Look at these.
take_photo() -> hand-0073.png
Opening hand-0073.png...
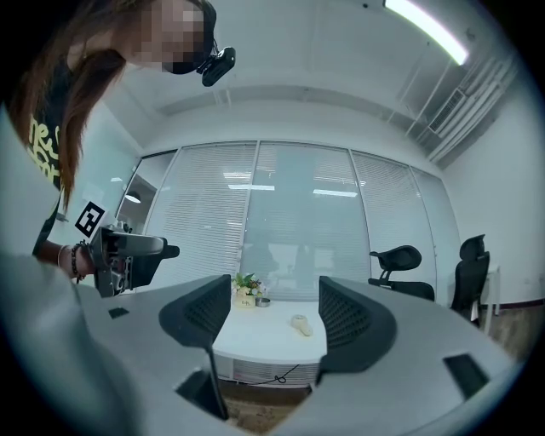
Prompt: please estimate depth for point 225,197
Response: 44.7 inches.

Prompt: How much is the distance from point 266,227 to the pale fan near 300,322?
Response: 28.0 inches.

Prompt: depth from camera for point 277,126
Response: 57.5 inches.

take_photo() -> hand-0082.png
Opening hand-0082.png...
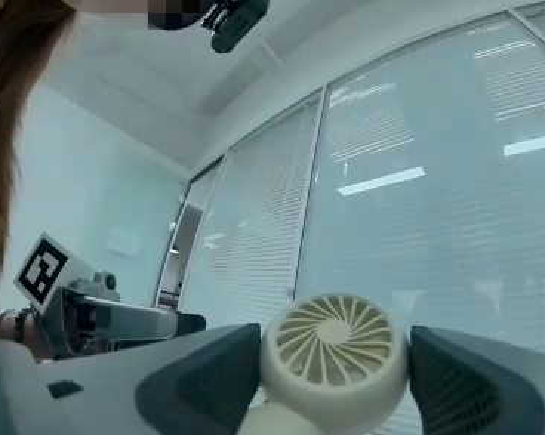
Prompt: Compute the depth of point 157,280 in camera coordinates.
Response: 88.0 inches.

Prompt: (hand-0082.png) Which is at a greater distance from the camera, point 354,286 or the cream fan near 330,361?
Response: Point 354,286.

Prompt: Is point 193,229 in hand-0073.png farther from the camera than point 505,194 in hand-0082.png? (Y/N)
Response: Y.

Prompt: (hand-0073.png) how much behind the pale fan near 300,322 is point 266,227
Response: 22.9 inches.

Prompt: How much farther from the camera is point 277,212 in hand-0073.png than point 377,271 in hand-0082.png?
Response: 19.5 inches.

